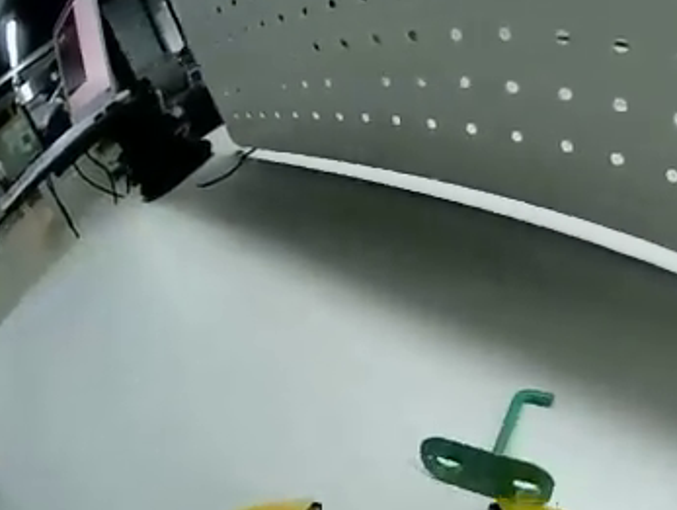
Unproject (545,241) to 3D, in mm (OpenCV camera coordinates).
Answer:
(103, -9, 190)

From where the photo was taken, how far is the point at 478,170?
212 mm

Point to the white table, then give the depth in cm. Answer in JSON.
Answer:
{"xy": [233, 339], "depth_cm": 21.3}

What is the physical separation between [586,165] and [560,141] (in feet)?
0.051

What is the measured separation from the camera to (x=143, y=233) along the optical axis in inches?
14.86

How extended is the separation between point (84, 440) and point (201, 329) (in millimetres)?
103

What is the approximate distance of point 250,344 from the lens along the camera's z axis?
0.673ft

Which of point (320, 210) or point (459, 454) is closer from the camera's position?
point (459, 454)

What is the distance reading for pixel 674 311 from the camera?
0.133 meters

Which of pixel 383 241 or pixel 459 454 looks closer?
pixel 459 454

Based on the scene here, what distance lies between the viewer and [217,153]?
0.469m

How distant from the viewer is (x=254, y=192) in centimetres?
34.3

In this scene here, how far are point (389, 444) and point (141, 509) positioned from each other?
12.1 cm

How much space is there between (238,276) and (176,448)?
4.56 inches

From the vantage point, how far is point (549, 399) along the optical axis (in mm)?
128

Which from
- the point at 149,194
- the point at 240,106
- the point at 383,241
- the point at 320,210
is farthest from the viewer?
the point at 149,194

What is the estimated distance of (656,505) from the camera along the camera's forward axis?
83mm

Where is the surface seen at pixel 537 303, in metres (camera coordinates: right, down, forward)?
(0.086, 0.020, 0.163)
